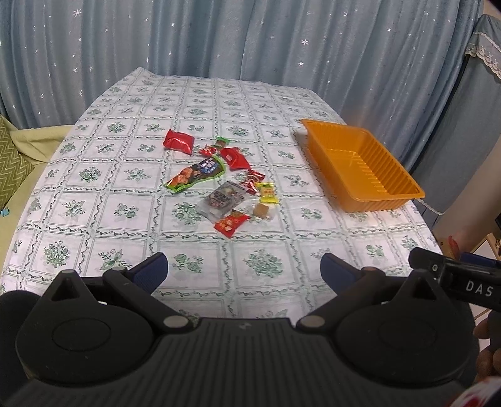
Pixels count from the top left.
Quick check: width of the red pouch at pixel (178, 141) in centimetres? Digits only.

4.1

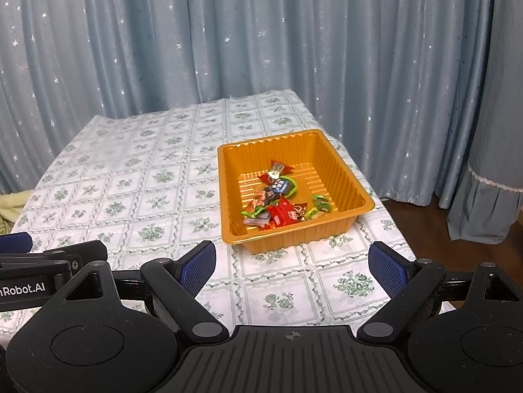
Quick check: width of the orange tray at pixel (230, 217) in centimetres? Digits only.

21.4

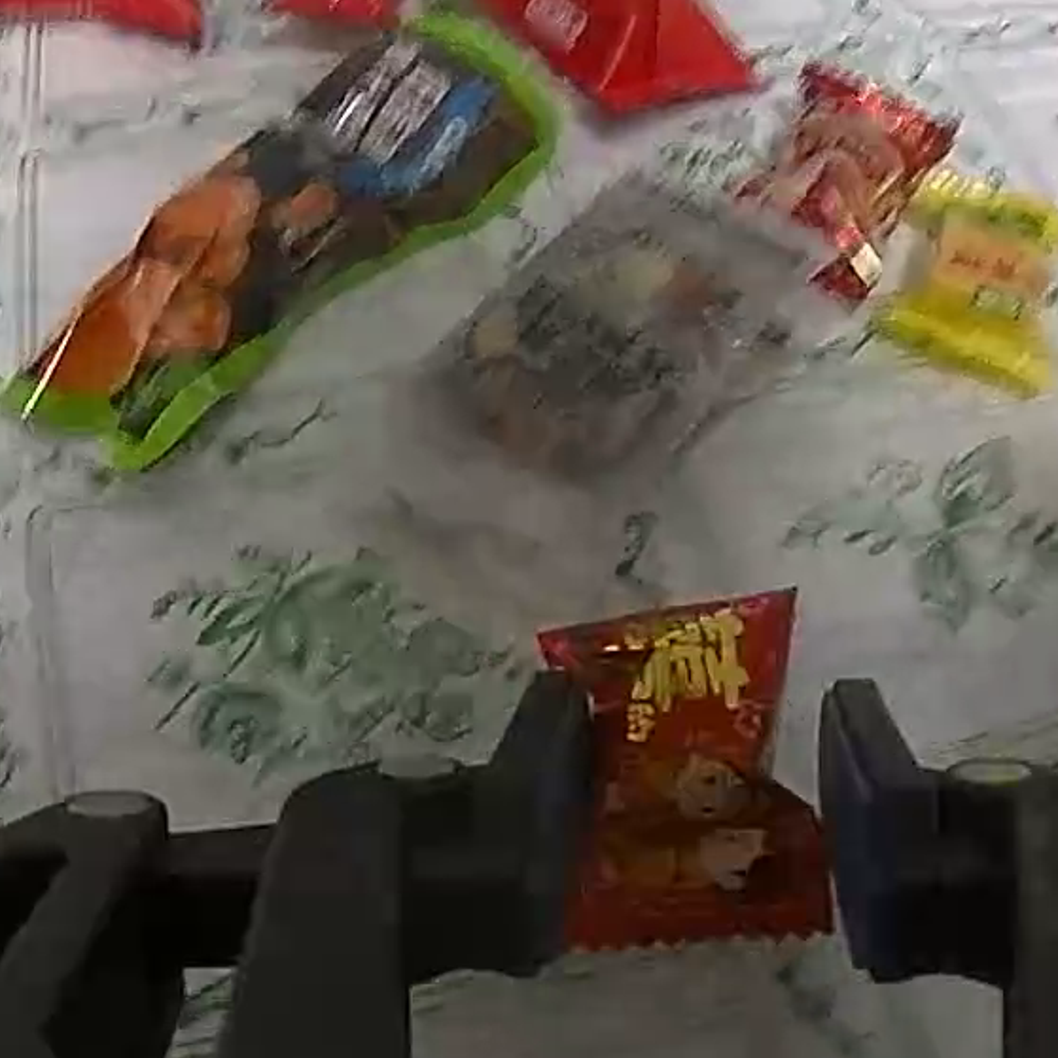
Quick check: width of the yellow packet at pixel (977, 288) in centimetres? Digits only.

2.9

